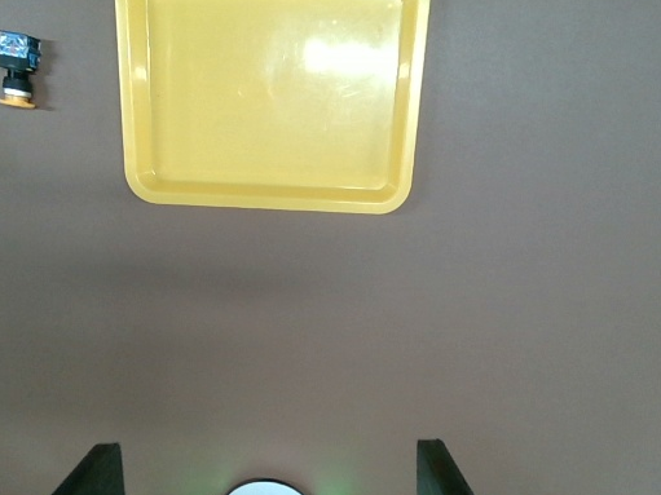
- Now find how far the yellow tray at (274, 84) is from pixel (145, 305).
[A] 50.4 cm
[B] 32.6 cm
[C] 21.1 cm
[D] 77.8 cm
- [B] 32.6 cm
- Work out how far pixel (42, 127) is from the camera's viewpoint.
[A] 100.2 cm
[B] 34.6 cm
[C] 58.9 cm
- [C] 58.9 cm
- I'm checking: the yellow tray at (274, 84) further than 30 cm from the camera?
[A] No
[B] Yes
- [B] Yes
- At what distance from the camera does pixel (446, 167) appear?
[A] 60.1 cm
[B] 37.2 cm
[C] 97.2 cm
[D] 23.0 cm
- [A] 60.1 cm
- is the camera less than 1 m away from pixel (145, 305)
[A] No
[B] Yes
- [B] Yes
